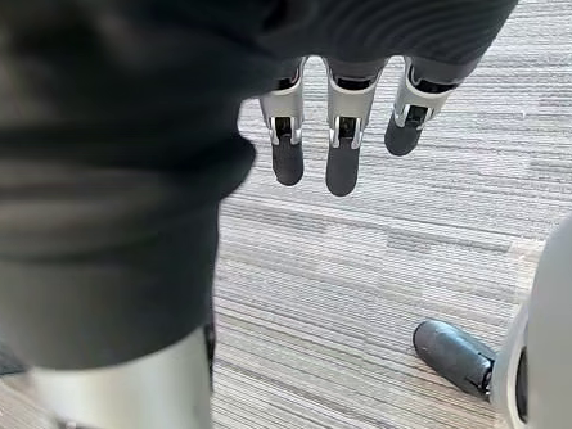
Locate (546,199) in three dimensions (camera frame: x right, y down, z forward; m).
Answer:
(0.346, -0.019, 0.493)

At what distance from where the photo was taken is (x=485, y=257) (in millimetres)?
513

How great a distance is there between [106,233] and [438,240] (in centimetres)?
55.2

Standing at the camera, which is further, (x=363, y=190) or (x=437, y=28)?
(x=363, y=190)

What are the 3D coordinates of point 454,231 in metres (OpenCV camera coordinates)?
(0.240, 0.025, 0.539)

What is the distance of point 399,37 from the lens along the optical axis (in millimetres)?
69

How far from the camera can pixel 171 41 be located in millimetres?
43

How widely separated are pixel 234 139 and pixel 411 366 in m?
0.541

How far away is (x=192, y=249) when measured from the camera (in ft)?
0.212

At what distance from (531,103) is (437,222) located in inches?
8.58

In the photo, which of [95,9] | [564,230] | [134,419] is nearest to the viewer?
[95,9]

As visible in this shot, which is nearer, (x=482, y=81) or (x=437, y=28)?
(x=437, y=28)

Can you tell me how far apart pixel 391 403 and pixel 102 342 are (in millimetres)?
550

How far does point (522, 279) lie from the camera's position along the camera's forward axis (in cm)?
48.6

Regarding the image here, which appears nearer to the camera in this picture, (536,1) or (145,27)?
(145,27)

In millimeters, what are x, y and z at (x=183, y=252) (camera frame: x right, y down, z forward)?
(-16, 6, 63)

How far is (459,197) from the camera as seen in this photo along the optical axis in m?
0.547

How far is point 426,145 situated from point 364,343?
31.3 cm

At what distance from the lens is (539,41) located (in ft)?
1.779

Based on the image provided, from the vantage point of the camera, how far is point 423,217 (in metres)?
0.565

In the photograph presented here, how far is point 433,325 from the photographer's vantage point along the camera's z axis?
1.687 ft

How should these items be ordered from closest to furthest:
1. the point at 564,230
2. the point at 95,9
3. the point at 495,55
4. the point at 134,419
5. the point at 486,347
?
1. the point at 95,9
2. the point at 134,419
3. the point at 564,230
4. the point at 486,347
5. the point at 495,55

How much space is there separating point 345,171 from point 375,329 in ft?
1.438
